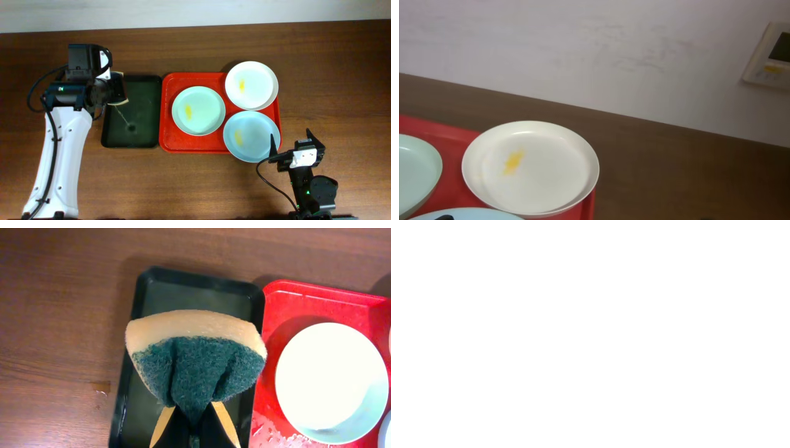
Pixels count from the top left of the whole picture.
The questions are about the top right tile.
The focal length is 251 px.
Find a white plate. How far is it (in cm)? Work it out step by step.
Position in the image: (529, 166)
Edge pixels: (467, 148), (593, 186)
Size in pixels = √((593 - 467)² + (186 - 148)²) = 132 px
Real size ≈ 18.4 cm
Distance = focal length × real size / size in pixels = 251 × 18.4 / 132 = 35.0 cm
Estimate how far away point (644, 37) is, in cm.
53.6
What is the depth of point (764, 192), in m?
0.435
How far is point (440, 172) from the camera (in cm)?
31.8
